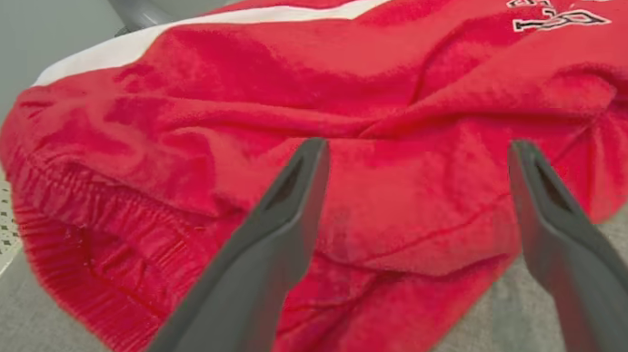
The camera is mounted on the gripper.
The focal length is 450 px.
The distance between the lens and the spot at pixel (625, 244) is 13.4 centimetres.
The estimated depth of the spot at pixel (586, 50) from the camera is 12.6 centimetres.
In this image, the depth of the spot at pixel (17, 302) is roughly 18.1 centimetres.
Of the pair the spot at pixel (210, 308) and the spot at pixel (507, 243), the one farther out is the spot at pixel (507, 243).
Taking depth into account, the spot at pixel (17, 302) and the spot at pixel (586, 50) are 21.6 centimetres apart.
